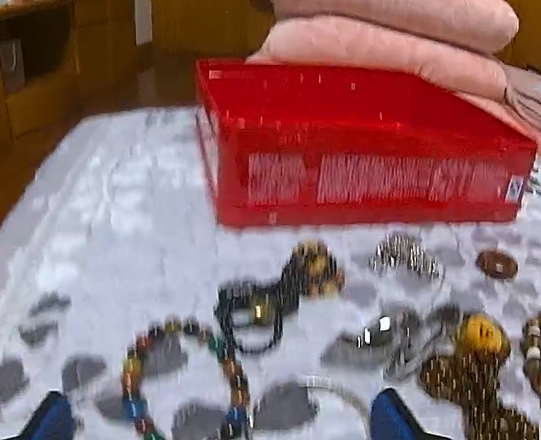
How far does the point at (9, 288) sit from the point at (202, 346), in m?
0.114 metres
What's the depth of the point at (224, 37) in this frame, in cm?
373.1 centimetres
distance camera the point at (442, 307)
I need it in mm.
192 millimetres
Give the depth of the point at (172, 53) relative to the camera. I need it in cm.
377.6 centimetres
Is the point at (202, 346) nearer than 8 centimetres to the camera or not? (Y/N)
N
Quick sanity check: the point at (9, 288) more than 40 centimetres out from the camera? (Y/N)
N
